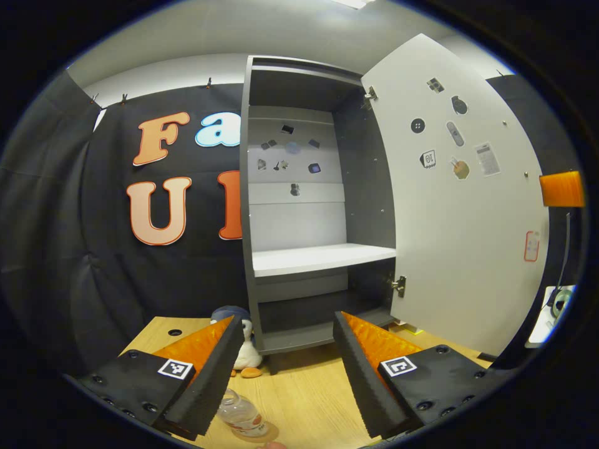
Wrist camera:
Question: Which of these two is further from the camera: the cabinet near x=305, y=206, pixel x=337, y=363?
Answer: the cabinet near x=305, y=206

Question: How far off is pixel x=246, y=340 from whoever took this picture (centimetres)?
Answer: 38.1 centimetres

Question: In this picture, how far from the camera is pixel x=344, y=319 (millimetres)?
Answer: 131 millimetres

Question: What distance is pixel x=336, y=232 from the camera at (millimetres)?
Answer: 690 millimetres

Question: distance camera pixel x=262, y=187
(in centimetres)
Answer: 63.2 centimetres

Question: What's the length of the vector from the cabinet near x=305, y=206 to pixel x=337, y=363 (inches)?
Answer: 22.2 inches

